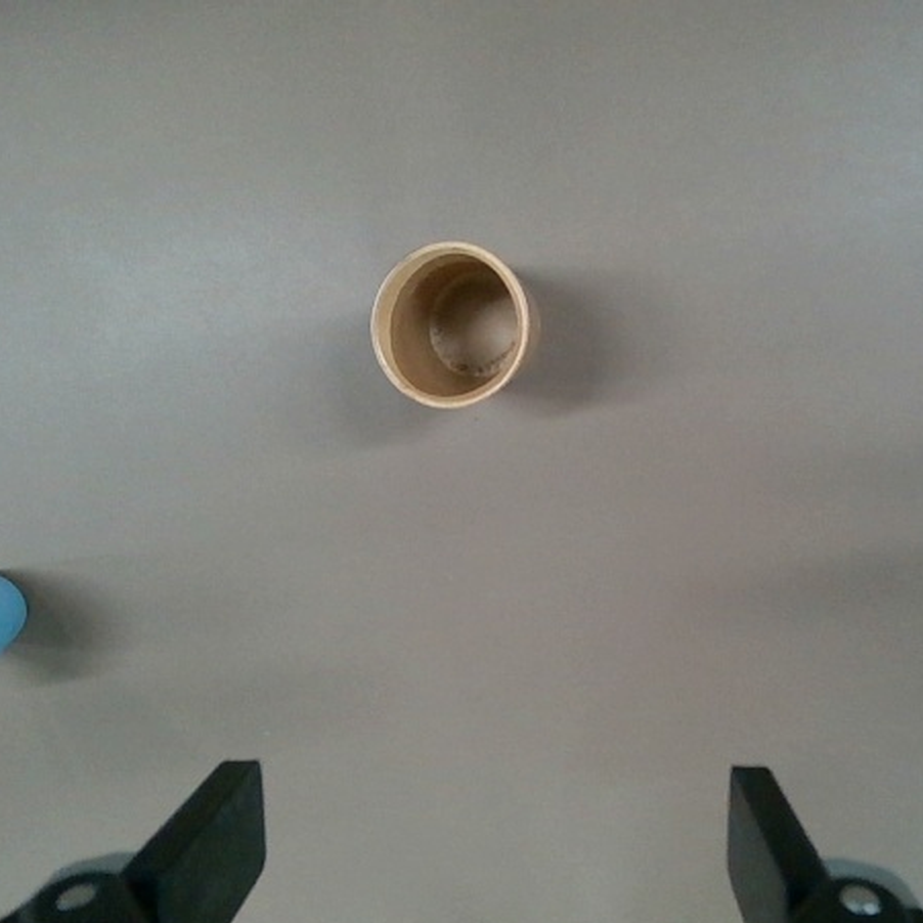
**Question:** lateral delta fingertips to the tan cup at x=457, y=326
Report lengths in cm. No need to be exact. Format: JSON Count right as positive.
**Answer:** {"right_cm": -5}

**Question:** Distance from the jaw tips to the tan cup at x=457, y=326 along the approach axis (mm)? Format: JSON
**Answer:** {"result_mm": 366}

